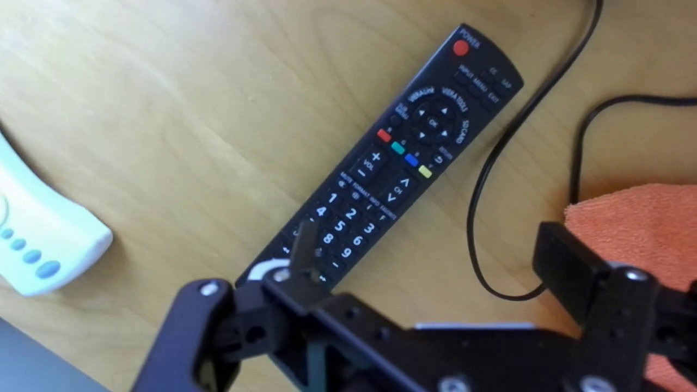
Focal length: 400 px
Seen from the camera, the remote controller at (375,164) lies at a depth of 22.6 centimeters.
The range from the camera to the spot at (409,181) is 22.9 centimeters.
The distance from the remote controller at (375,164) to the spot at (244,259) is 11.3 centimeters.
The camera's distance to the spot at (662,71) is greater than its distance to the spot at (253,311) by 12.9 centimeters.
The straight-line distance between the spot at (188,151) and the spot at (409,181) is 13.7 centimeters.
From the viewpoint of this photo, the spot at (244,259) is 26.8 centimeters away.
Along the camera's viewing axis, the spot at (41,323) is 27.8 centimeters out.
